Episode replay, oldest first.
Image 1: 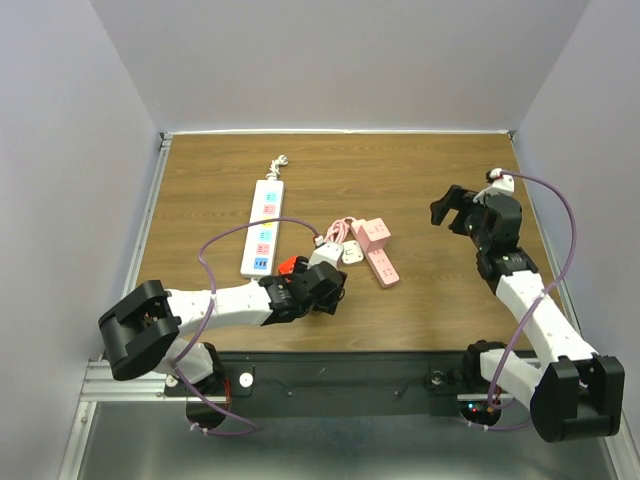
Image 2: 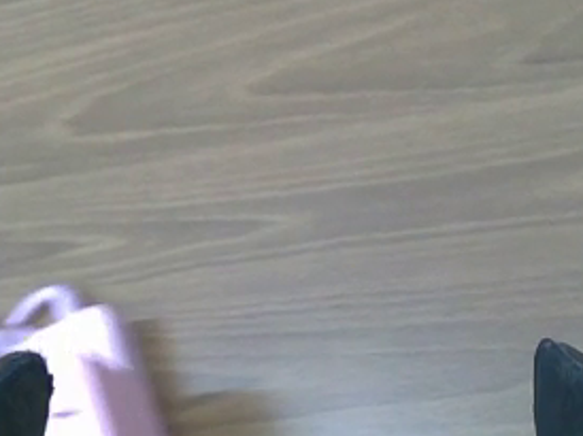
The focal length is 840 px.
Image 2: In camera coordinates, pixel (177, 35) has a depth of 447 mm.
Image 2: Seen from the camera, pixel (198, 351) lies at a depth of 377 mm.
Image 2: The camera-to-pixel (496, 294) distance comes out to 333 mm.
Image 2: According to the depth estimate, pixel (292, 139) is 397 mm from the camera.
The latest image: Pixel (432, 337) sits 338 mm from the camera.
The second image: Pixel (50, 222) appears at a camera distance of 438 mm.
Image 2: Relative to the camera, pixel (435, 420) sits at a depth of 326 mm.
